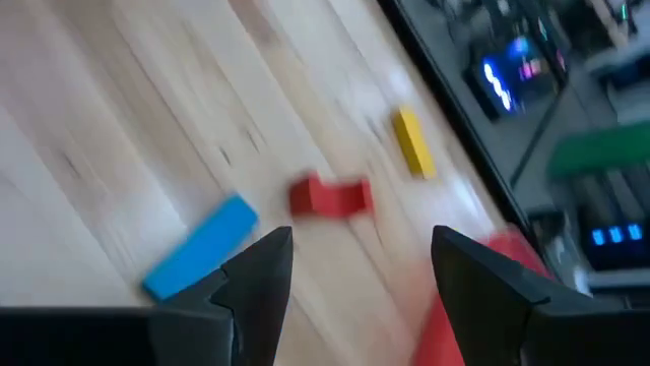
Prompt: Which of these two is closer to the gripper's fingertips: the blue block near (215,239) or the yellow block near (404,118)?
Response: The blue block.

Prompt: Keeping the red block near (337,201) where it is, which way must the blue block near (215,239) be moved to reach it, right or left?
Response: Right.

Prompt: To be placed on the red block near (337,201), does the yellow block near (404,118) have to go down or up in the frame?
Response: Down.

